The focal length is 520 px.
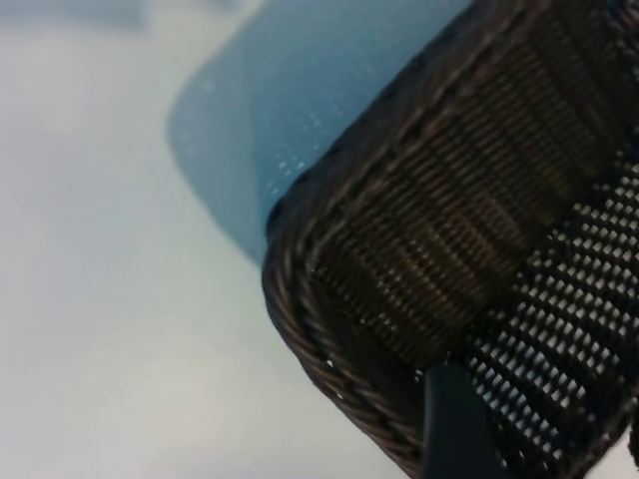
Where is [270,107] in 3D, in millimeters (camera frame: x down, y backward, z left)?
(-54, -234, 25)

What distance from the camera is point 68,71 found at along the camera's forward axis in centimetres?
20.0

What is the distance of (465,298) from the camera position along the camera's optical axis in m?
0.29

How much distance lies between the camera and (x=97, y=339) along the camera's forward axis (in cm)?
22.7

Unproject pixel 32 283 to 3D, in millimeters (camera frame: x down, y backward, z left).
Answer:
(24, -212, 120)

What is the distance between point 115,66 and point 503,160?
19.6 centimetres

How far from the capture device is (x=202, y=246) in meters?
0.24

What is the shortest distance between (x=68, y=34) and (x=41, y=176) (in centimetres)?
5.5

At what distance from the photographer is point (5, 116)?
0.20 m

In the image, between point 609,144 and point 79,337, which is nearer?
point 79,337

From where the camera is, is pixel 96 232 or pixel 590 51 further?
pixel 590 51

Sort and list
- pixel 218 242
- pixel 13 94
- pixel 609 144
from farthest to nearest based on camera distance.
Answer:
pixel 609 144
pixel 218 242
pixel 13 94

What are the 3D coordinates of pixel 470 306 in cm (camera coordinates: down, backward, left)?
(4.6, -29.4, -8.2)

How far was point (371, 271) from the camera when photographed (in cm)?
26.5

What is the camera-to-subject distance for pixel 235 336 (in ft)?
0.83

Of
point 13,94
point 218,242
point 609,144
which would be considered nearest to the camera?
point 13,94

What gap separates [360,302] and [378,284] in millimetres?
13

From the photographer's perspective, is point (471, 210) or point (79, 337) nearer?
point (79, 337)

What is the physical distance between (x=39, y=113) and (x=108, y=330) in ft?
0.31

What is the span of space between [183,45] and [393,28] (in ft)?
0.33

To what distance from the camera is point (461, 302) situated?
11.47 inches

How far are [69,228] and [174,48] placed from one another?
0.09 m

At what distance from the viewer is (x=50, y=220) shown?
0.21m
